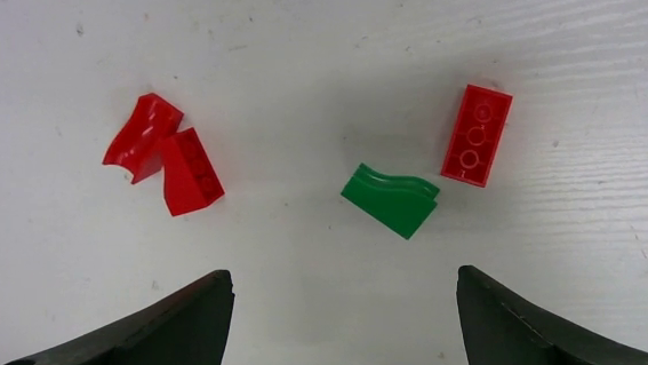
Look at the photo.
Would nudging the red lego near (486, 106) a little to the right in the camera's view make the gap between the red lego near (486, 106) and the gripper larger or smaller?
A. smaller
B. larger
B. larger
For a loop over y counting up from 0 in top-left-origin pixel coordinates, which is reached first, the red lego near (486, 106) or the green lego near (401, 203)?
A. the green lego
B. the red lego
B. the red lego
